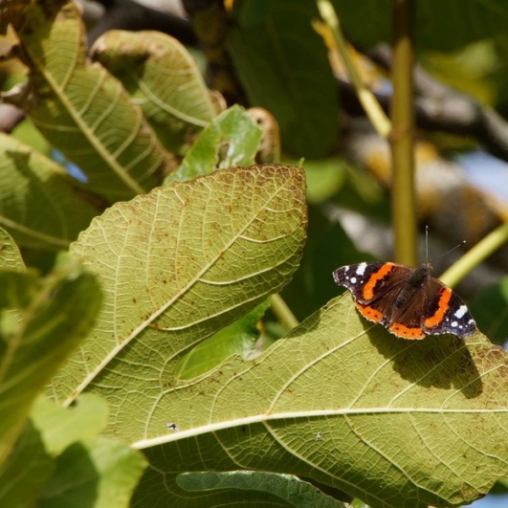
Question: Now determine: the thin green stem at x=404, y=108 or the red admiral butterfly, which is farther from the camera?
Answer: thin green stem

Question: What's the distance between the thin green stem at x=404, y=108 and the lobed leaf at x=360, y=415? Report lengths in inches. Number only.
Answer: 8.6

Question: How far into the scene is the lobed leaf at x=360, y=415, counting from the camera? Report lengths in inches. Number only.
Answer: 20.2

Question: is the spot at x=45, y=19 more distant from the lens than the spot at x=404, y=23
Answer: No

